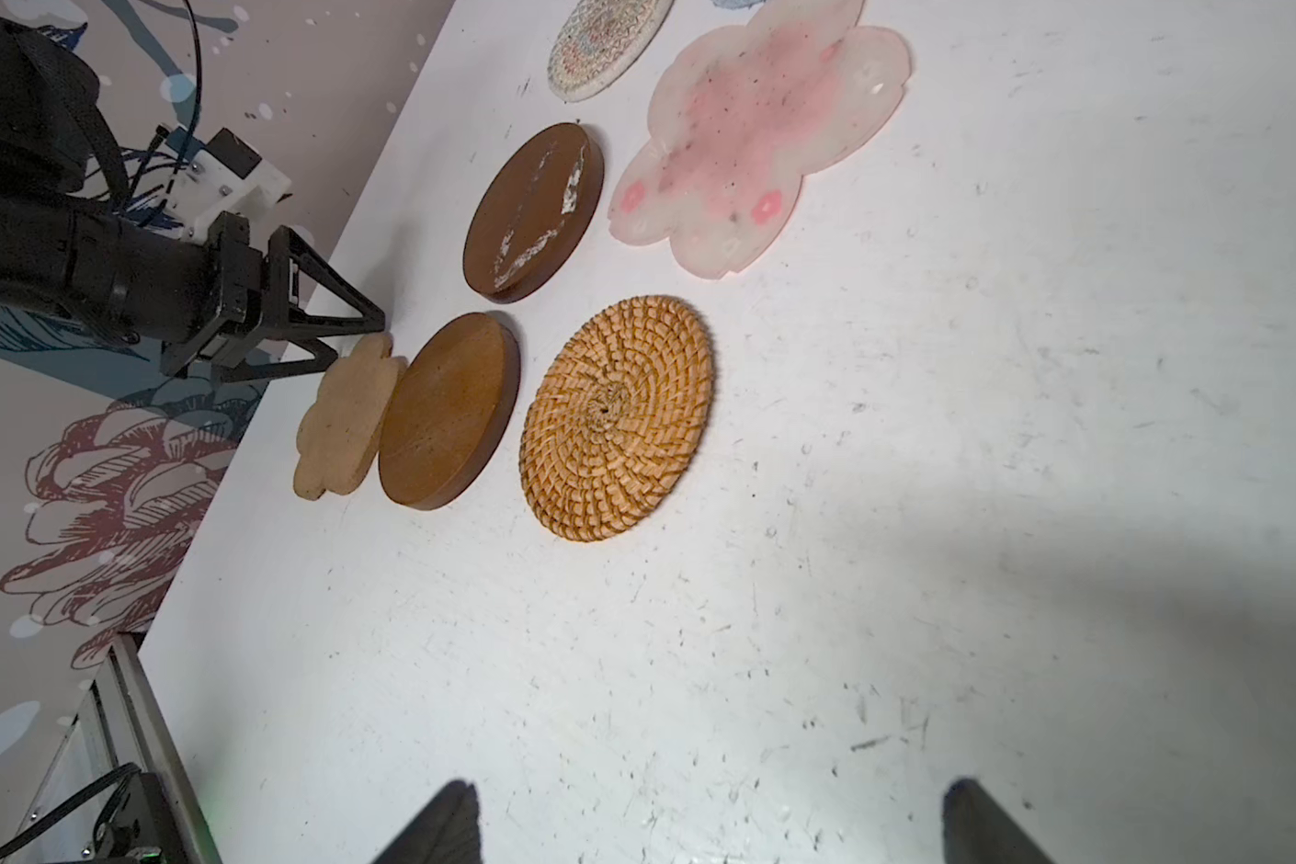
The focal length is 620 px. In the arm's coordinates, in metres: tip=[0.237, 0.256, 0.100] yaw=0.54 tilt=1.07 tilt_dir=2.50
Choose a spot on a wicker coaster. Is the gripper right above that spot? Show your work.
Wicker coaster: at (618, 413)
Where the gripper would land: (904, 804)
Offset right in the picture ≈ -0.100 m
Offset up in the picture ≈ 0.140 m
Picture right, in the arm's axes = (cos(yaw), sin(yaw)) = (cos(0.54), sin(0.54)) = (0.858, 0.514)
Picture up, in the arm's axes = (-sin(yaw), cos(yaw)) = (-0.514, 0.858)
Move = offset right × picture right + offset up × picture up = -0.100 × (0.858, 0.514) + 0.140 × (-0.514, 0.858) = (-0.158, 0.069) m
New position = tip + move = (0.237, 0.256) + (-0.158, 0.069) = (0.079, 0.325) m
Length of the move = √((-0.158)² + 0.069²) = 0.172 m
Lined up (within 0.02 m)? 0.172 ≥ 0.02, so no
